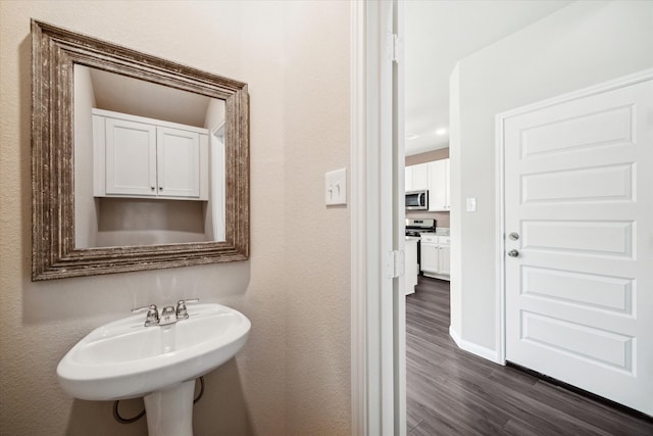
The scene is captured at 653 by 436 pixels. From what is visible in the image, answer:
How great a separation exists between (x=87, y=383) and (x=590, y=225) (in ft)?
8.36

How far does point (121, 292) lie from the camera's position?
0.95m

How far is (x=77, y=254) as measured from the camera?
34.1 inches

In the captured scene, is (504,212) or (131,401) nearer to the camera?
(131,401)

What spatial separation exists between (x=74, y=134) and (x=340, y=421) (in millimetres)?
1356

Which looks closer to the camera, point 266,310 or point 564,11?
point 266,310

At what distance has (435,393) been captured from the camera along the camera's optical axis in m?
1.72

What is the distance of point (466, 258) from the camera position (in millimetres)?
2314

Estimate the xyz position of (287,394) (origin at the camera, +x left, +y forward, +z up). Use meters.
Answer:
(0.19, 1.24, -0.86)

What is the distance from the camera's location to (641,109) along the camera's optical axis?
1.47 m

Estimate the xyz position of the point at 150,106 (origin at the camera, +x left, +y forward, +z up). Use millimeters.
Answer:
(707, 1020, 447)

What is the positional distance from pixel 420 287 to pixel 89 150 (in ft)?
14.8

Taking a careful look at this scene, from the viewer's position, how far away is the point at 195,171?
1102 mm

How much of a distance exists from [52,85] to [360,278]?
3.86ft

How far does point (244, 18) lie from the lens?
1.19m

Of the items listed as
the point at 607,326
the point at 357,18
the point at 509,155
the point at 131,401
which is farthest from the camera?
the point at 509,155

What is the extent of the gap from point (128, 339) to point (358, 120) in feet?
3.47

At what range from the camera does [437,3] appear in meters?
1.72

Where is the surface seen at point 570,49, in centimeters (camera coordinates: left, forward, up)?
(-165, 171, 114)

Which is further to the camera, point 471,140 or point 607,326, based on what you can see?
point 471,140

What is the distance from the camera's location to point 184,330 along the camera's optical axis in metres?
0.95

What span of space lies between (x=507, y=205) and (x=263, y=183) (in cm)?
192

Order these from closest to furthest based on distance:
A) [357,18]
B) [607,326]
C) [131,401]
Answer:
1. [357,18]
2. [131,401]
3. [607,326]
